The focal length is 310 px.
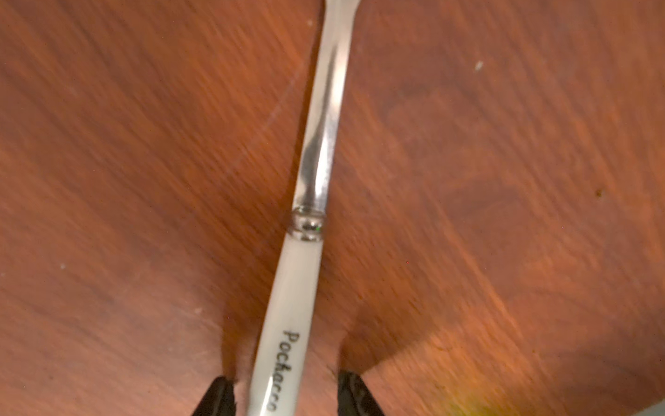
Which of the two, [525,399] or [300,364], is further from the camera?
[525,399]

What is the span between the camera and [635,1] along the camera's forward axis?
75 mm

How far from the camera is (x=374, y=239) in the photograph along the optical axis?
0.272 ft

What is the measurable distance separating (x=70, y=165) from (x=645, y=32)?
12.9 cm

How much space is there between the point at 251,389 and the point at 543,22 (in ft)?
0.344

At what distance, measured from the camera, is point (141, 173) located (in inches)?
2.67

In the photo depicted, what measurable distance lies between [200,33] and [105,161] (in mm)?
34

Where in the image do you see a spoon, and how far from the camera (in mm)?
(284, 353), 78 mm

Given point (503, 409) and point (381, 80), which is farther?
point (503, 409)

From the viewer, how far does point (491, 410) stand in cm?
11.1

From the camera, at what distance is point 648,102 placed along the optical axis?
8.4 cm

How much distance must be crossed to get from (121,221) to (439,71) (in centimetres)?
8.1

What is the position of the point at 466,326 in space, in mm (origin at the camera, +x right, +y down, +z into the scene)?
(38, 33, 97)

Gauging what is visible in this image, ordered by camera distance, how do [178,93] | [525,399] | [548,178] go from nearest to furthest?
1. [178,93]
2. [548,178]
3. [525,399]

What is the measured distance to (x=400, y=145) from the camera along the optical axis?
0.250 ft

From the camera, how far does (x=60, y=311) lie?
2.98 inches

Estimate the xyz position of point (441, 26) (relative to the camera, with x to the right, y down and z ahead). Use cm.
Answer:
(2.2, -3.5, 7.0)

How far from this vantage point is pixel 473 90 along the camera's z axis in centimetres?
7.5
